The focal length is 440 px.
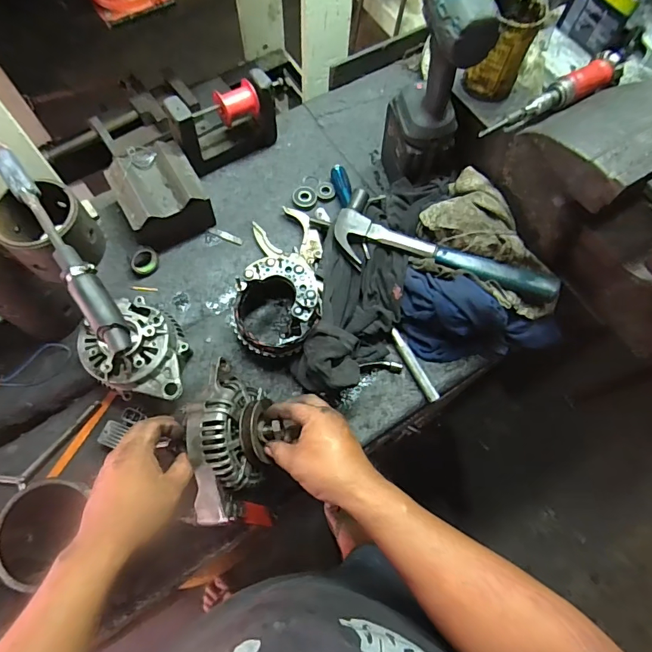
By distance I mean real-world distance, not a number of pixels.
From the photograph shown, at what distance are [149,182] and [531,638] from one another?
2.303ft

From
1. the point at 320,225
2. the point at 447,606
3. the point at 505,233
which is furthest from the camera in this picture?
the point at 320,225

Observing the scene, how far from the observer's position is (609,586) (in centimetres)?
127.4

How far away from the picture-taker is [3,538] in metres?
0.47

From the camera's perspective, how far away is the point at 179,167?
0.67 meters

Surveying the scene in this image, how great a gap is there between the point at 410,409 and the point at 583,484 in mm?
1101

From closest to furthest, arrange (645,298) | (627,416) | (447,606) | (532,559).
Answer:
(447,606) < (645,298) < (532,559) < (627,416)

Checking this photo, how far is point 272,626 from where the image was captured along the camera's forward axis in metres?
0.32

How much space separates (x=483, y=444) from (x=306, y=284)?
1.11 meters

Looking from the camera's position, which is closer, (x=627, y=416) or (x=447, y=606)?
(x=447, y=606)

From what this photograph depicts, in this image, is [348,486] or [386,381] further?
[386,381]

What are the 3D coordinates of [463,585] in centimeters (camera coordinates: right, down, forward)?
(11.8, 22.3, 37.9)

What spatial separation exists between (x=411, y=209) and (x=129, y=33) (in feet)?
6.24

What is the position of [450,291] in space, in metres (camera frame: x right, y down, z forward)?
(0.172, -0.048, 0.611)

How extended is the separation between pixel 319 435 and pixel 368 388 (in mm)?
198

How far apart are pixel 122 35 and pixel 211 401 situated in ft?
6.77

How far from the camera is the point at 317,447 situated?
467 millimetres

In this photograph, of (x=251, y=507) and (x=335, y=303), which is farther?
(x=335, y=303)

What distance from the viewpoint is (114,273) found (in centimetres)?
69.6

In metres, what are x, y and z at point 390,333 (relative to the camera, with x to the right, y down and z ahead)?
(0.097, 0.011, 0.666)

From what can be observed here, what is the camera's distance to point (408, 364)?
64.7 cm

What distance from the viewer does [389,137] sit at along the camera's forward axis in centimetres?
71.3

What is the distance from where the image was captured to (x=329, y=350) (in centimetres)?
58.3
